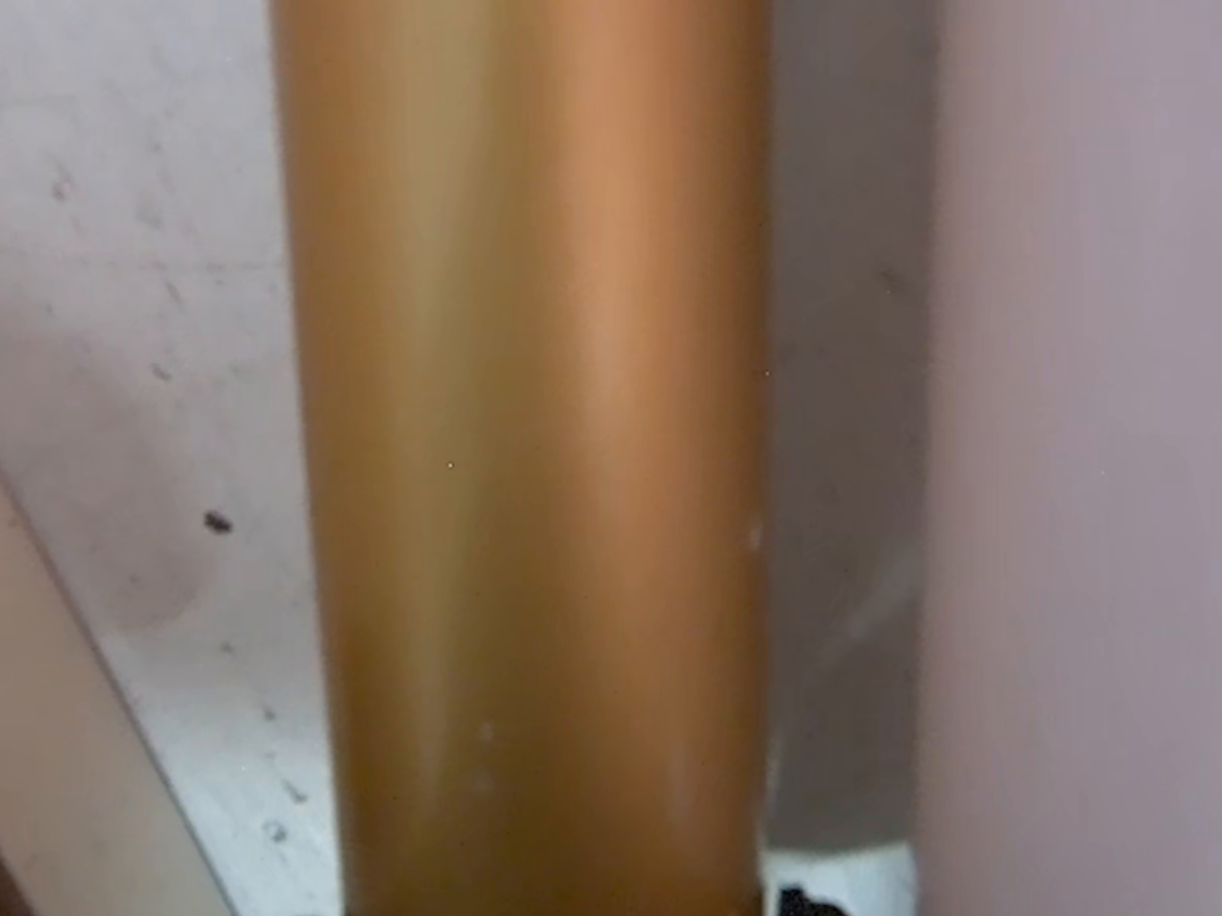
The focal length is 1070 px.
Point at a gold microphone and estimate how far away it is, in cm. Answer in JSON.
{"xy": [529, 244], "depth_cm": 6.6}
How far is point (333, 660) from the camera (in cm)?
7.9
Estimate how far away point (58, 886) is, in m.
0.10
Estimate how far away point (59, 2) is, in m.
0.10
